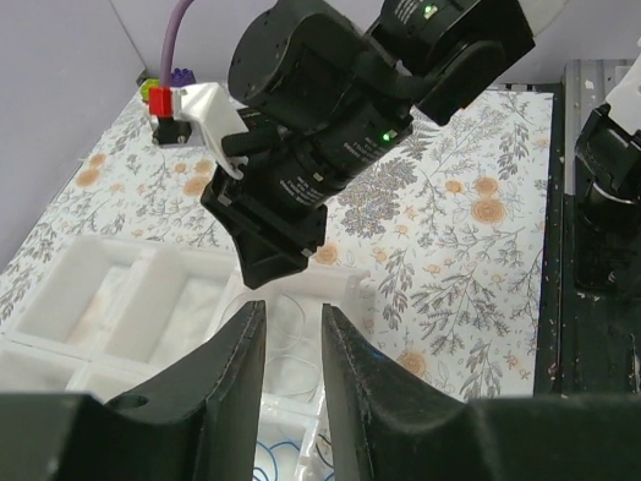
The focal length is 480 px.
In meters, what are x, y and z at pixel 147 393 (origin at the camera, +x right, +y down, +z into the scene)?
(-0.028, 0.025, 0.076)

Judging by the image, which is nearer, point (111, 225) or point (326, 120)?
point (326, 120)

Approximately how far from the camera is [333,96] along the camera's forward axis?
28.0 centimetres

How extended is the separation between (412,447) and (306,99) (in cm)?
25.1

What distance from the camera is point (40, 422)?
0.03 m

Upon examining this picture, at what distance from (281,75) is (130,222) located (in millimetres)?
500

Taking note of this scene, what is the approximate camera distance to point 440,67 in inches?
10.98

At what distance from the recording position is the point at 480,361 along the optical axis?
18.93 inches

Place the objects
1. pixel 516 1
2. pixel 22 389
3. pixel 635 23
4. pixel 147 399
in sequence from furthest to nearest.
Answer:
1. pixel 635 23
2. pixel 22 389
3. pixel 516 1
4. pixel 147 399

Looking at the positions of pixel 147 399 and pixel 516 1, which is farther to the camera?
pixel 516 1

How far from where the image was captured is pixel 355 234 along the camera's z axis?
60.3 centimetres

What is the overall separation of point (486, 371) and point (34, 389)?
19.36 inches

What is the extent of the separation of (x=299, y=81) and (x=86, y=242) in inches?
17.25

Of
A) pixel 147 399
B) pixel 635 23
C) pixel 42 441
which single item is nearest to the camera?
pixel 42 441

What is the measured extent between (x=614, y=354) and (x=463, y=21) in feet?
1.20

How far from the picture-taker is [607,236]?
531 millimetres

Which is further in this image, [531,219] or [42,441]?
[531,219]

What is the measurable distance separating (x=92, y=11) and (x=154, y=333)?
586 mm

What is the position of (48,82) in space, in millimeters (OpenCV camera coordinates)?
(-425, -246, 731)

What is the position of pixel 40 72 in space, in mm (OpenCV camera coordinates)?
(-429, -257, 717)

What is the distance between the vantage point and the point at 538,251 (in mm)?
546

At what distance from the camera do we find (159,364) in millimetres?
531

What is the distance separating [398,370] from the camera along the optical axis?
9.2 centimetres
